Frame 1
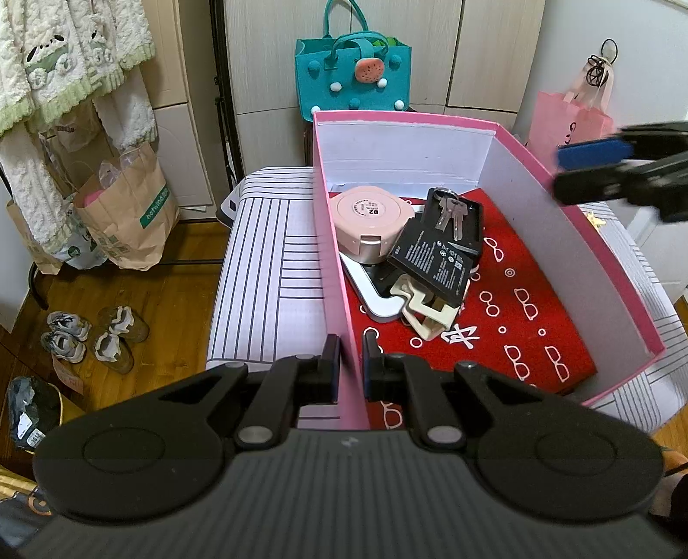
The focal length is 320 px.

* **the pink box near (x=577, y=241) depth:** 0.210 m
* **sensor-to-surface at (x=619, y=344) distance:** 0.167 m
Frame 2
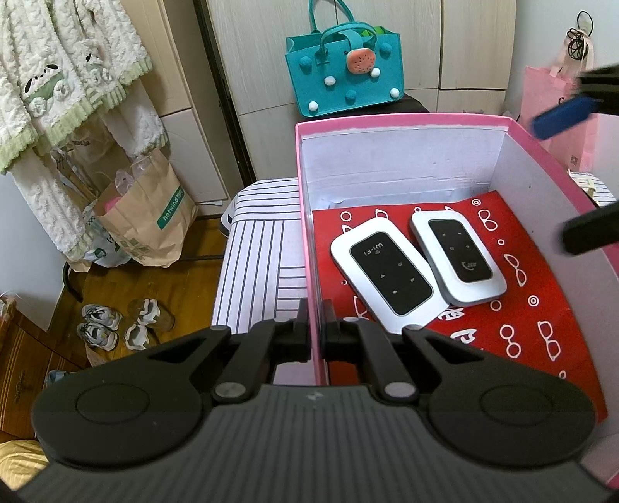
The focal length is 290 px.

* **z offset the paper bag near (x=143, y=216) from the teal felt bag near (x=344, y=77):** 0.155 m
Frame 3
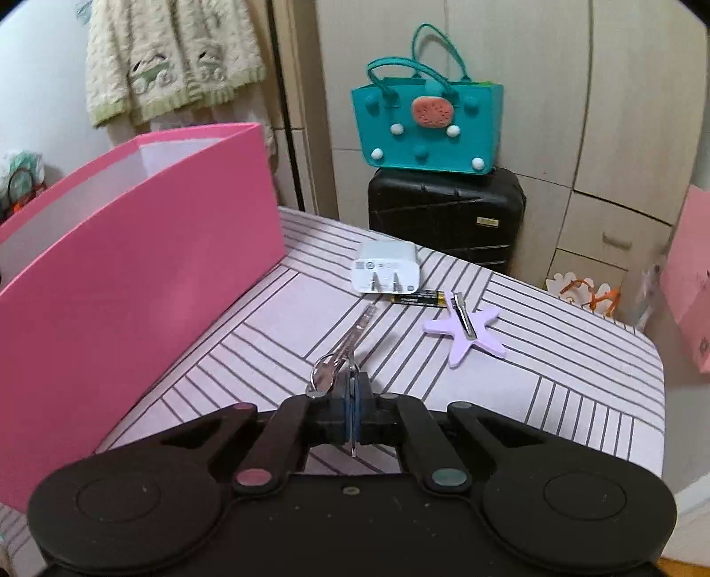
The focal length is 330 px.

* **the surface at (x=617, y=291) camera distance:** 0.708 m
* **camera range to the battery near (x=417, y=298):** 0.211 m
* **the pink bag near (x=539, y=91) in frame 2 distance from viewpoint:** 0.616 m
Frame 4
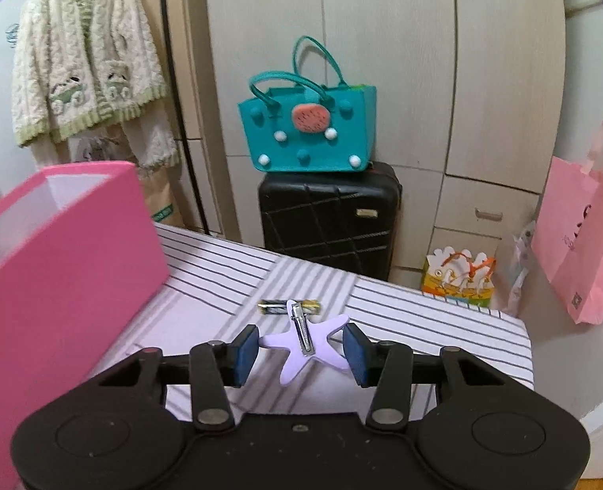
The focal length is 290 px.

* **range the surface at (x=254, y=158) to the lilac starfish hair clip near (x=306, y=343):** 0.663 m
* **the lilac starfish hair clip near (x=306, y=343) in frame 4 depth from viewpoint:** 0.139 m
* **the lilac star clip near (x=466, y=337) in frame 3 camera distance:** 0.180 m
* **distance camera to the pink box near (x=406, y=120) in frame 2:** 0.213 m
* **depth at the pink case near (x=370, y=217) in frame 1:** 0.267 m
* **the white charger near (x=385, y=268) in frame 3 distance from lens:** 0.200 m
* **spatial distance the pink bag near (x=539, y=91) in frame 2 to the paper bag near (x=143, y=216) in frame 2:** 1.332 m
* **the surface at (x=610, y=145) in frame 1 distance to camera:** 0.141 m
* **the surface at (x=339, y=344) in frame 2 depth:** 0.093 m
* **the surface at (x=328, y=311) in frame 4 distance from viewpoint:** 0.210 m
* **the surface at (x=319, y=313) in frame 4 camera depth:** 0.209 m
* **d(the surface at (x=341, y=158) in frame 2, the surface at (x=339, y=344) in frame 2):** 0.178 m
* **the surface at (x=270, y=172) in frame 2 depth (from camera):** 1.026 m
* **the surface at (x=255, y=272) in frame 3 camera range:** 0.235 m
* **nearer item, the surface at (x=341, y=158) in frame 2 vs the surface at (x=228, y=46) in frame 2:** the surface at (x=341, y=158) in frame 2
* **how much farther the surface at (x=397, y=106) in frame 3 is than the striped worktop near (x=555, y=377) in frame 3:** 0.427 m
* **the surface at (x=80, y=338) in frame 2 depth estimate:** 0.858 m
